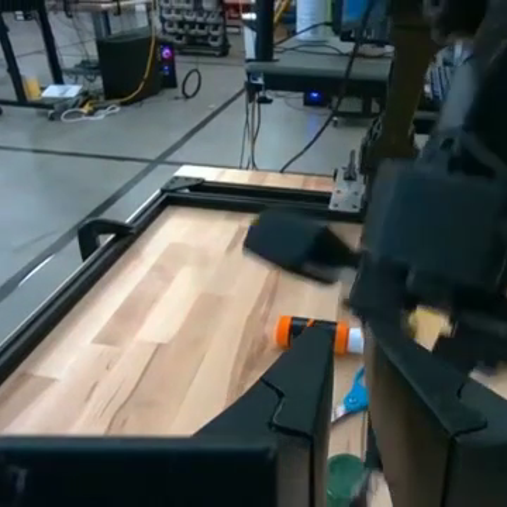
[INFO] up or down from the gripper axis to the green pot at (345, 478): down
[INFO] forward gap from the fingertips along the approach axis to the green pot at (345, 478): 5 inches
